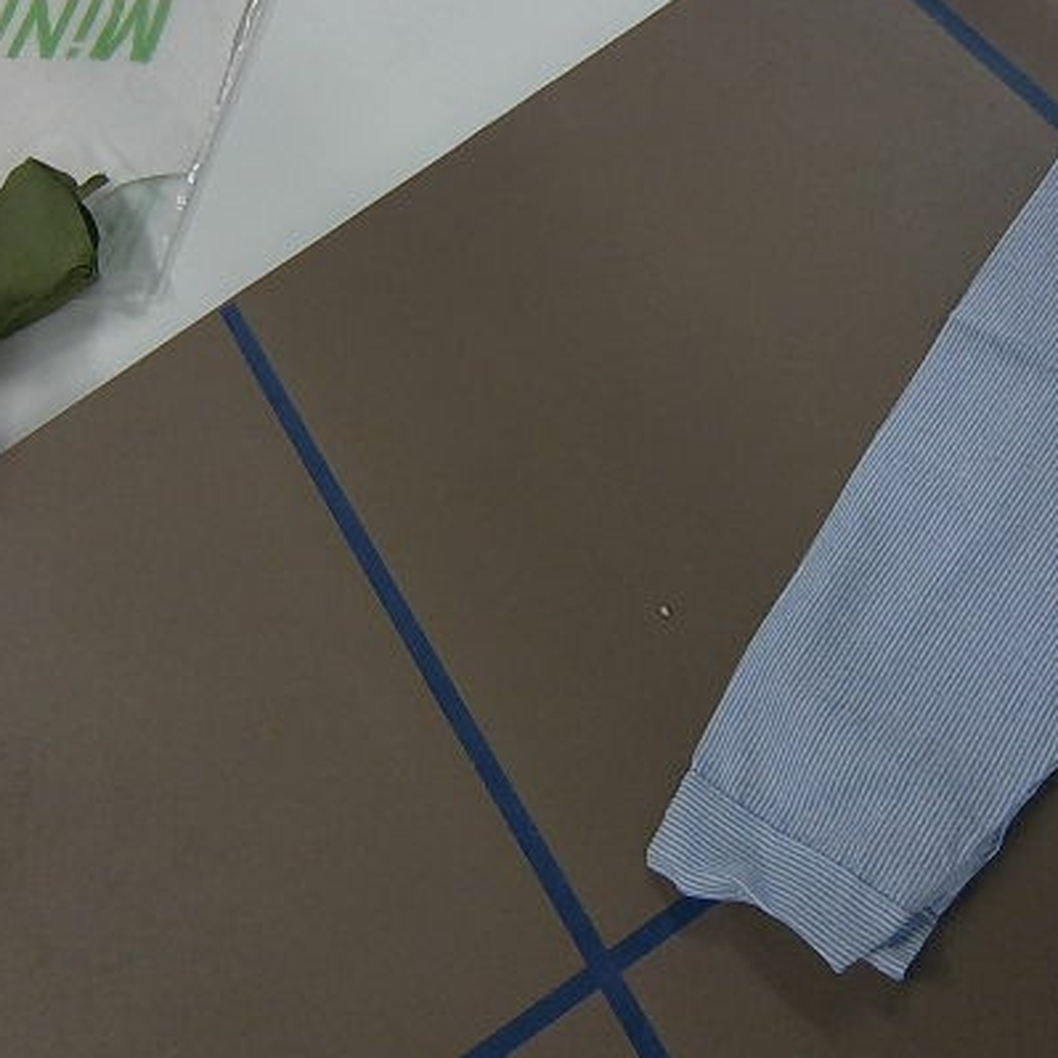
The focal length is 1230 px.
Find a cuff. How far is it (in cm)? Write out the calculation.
Pixel: (812, 881)
Opposite edges: (664, 816), (907, 962)
Apparent size = √((907 - 664)² + (962 - 816)²) = 283 px
Real size ≈ 11.1 cm
Depth = focal length · real size / apparent size = 1230 · 11.1 / 283 = 48.2 cm
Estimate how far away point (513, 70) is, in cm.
83.2
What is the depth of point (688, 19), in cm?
68.3
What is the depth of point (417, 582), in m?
0.586
